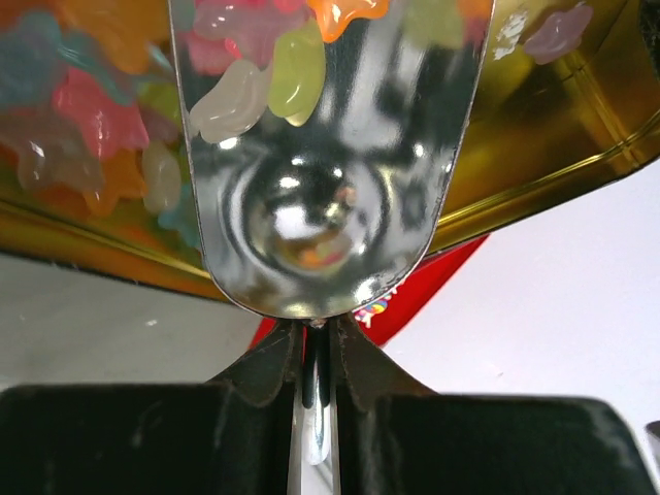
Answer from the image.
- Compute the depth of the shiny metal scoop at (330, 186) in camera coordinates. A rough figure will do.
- around 12 centimetres
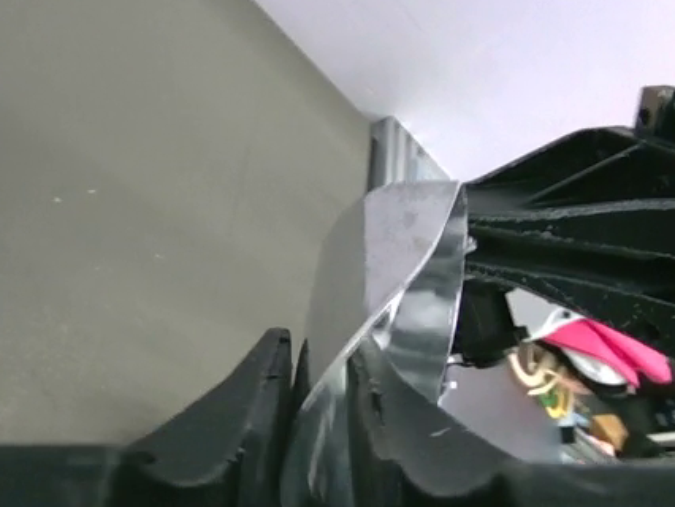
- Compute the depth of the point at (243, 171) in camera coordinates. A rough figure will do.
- around 57 centimetres
